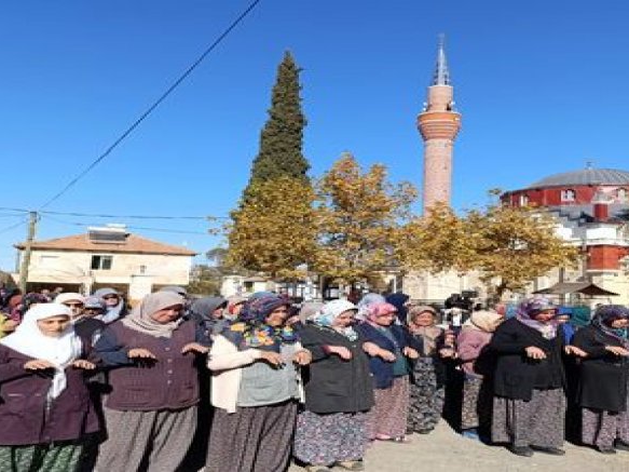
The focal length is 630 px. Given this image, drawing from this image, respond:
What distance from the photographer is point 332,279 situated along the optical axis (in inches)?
883

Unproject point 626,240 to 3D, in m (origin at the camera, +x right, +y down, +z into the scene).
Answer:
(15.99, 0.22, 31.22)

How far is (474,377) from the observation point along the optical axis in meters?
6.13

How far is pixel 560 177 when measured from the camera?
5196cm

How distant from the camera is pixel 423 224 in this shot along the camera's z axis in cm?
2294

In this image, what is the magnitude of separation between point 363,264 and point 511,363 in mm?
16282

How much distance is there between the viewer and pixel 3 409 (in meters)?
3.40

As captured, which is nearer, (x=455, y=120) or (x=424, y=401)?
(x=424, y=401)

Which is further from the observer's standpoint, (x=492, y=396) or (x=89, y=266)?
(x=89, y=266)

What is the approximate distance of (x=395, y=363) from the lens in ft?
18.3

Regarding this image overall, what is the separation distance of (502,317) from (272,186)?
60.5 ft

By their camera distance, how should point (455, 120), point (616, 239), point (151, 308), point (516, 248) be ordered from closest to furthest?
point (151, 308)
point (516, 248)
point (616, 239)
point (455, 120)

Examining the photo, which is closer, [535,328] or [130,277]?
[535,328]

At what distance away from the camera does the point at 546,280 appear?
3355 cm

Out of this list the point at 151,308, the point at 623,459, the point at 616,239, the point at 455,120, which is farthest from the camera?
the point at 455,120

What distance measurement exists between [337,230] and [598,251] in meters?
17.0

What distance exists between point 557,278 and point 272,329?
3158cm

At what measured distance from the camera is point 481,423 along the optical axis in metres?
6.04

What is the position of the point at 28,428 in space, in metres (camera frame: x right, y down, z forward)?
(-1.51, 1.02, 3.41)

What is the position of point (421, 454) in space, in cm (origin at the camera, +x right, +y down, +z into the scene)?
(93, 189, 539)

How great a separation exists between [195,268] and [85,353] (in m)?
56.7

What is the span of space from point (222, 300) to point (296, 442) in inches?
99.9

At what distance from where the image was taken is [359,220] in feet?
70.4
